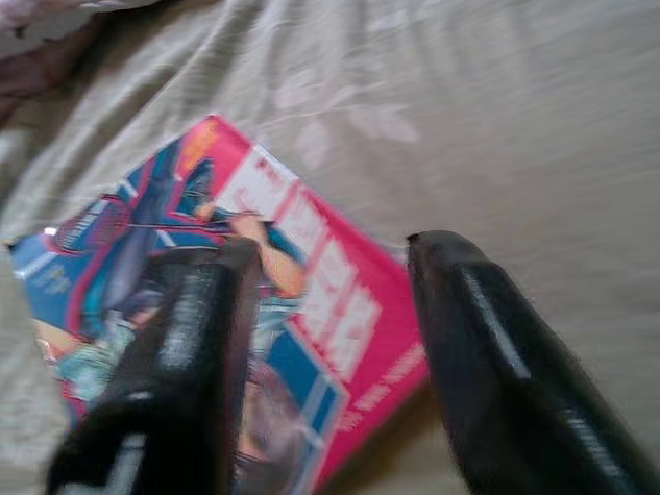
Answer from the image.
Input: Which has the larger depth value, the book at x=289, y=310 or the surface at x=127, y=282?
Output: the surface at x=127, y=282
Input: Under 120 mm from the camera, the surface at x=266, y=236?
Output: no
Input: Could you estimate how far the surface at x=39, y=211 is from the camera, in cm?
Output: 27.1 cm
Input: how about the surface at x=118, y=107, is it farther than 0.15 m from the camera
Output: yes
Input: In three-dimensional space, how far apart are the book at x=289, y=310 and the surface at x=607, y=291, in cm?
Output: 12.2 cm
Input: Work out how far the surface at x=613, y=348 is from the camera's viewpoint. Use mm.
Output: 139 mm
